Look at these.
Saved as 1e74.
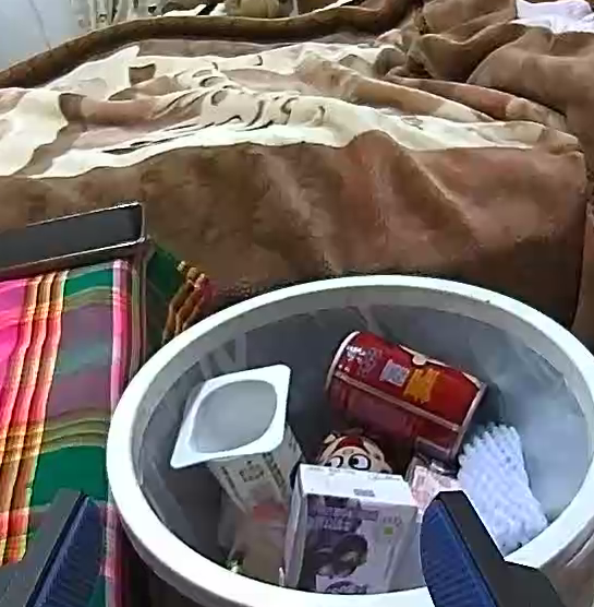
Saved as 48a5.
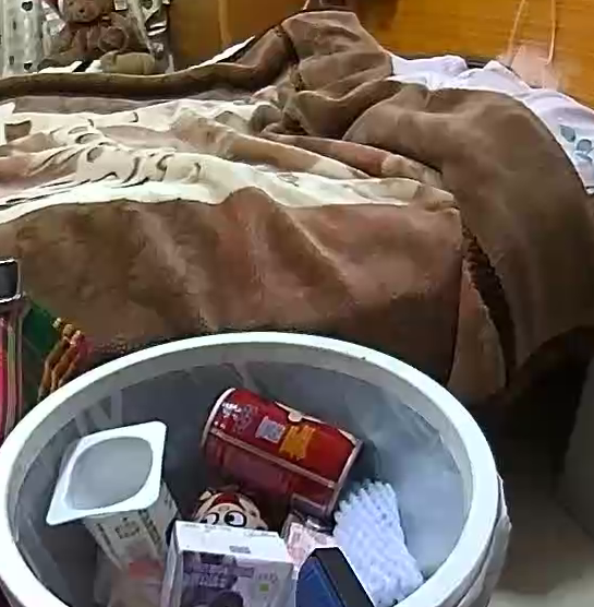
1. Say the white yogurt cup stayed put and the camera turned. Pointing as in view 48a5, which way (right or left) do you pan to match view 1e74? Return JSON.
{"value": "left"}
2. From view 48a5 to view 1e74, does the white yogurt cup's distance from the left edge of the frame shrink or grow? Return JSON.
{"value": "grow"}
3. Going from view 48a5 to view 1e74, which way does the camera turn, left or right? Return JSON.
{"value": "left"}
